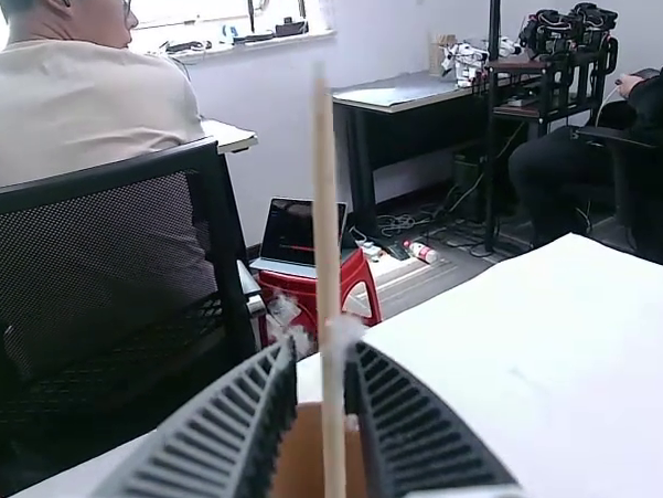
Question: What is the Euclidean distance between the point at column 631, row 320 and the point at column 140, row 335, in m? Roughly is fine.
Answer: 0.66 m

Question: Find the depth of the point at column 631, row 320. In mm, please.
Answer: The point at column 631, row 320 sits about 537 mm away.

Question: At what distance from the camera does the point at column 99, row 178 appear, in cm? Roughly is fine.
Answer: It's roughly 57 cm from the lens.

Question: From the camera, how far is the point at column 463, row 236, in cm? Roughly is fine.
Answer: Somewhere near 231 cm.

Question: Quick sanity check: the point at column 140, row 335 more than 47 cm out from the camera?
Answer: yes

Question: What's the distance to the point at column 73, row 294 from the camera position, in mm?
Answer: Somewhere near 653 mm.

